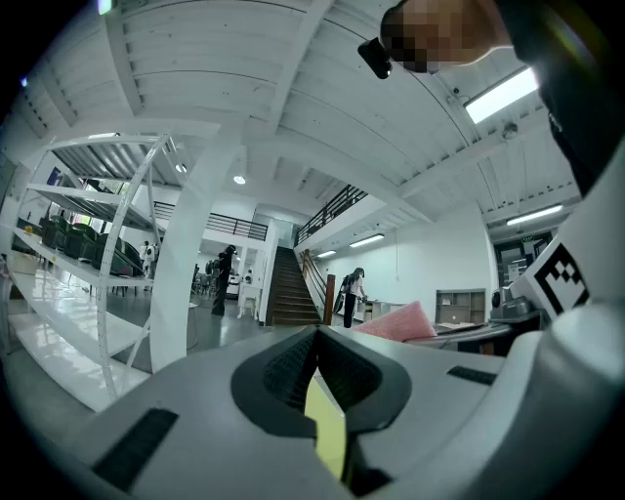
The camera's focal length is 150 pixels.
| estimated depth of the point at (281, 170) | 15.6 feet |
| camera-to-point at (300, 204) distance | 20.0 feet |
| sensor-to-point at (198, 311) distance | 8.0 feet |
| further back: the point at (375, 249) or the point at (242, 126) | the point at (375, 249) |
